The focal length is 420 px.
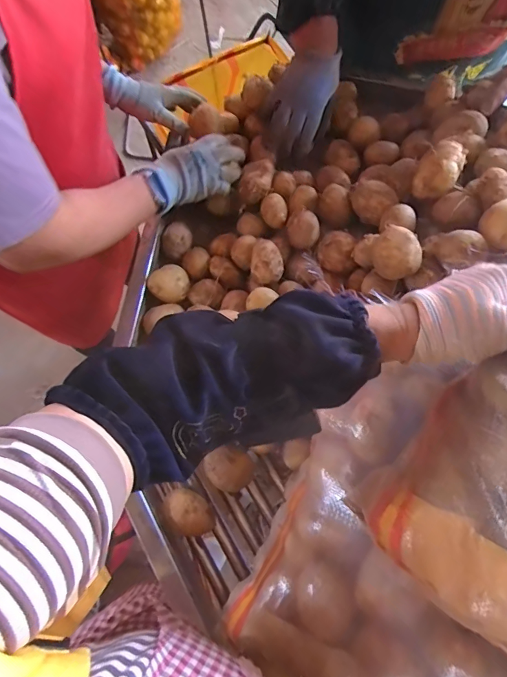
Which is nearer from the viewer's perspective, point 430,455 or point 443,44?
point 430,455

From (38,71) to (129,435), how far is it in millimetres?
356

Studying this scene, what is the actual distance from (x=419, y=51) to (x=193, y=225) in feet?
1.603

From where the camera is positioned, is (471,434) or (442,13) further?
(442,13)

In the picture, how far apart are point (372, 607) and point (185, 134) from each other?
2.436 ft

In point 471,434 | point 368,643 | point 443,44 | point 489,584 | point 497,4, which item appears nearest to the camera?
point 489,584

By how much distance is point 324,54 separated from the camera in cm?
64.3

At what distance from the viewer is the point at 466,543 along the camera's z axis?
0.885 feet

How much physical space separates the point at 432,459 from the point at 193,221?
54.3 cm

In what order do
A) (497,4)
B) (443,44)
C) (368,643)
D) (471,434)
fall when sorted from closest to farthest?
(471,434)
(368,643)
(497,4)
(443,44)

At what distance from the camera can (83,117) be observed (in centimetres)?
49.8

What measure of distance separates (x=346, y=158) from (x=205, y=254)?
0.308m

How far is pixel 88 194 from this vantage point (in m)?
0.484

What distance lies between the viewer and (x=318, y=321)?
285 mm

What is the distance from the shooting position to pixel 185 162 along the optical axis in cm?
61.9

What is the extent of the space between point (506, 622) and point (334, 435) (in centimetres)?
19.6

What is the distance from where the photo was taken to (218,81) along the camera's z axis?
1.447 metres

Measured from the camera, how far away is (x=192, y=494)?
541 millimetres

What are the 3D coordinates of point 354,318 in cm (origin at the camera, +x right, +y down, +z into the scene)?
(7.0, -1.4, 28.8)

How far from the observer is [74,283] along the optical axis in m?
0.855

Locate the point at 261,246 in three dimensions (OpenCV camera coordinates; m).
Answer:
(0.012, -0.135, 0.609)

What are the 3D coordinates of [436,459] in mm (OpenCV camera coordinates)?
(138, 91, 314)

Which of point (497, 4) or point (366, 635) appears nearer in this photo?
point (366, 635)
